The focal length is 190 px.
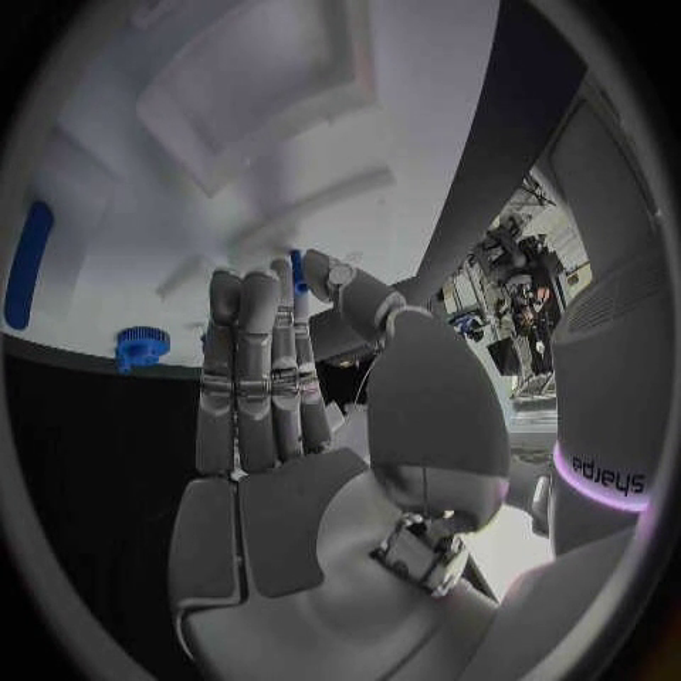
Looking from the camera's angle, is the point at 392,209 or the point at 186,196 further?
the point at 392,209

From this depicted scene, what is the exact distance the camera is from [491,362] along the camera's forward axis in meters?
2.591

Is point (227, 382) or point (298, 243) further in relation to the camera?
point (298, 243)

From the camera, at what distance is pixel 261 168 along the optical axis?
7.0cm

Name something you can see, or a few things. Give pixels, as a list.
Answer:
- long blue bar [29, 261]
- small blue toothed wheel [141, 345]
- thin blue peg [298, 271]

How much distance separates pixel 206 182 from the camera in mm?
51

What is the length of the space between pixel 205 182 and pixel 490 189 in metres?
0.198

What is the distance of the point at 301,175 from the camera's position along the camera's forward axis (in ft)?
0.265

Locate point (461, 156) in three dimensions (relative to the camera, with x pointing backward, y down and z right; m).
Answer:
(-0.086, -0.096, 0.082)

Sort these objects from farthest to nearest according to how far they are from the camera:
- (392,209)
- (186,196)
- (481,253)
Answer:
(481,253)
(392,209)
(186,196)

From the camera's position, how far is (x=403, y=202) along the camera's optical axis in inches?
4.52

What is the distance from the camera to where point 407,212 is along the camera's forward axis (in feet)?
0.410

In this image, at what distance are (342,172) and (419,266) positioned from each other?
16.5 cm

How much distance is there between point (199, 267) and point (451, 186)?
0.188 metres

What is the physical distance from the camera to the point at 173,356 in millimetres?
218

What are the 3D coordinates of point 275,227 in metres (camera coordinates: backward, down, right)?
(-0.104, -0.054, -0.036)

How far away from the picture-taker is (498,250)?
158.7 cm

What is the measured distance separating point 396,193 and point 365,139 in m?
0.043
